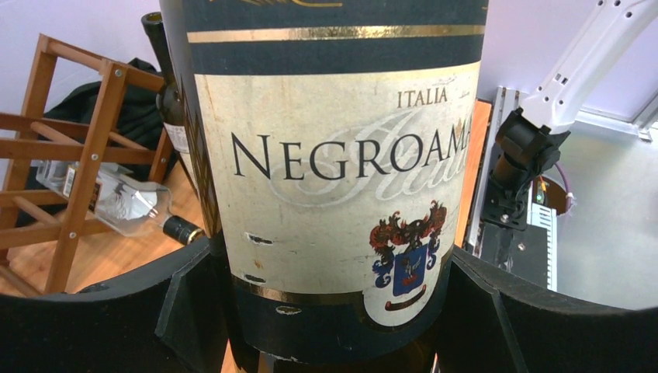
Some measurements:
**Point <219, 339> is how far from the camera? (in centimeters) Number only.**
10.7

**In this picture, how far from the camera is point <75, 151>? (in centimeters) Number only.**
38.4

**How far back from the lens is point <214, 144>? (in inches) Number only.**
2.6

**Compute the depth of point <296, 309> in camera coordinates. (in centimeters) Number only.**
7.4

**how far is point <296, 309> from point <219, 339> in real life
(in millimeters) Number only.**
49

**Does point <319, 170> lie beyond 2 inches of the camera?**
Yes.

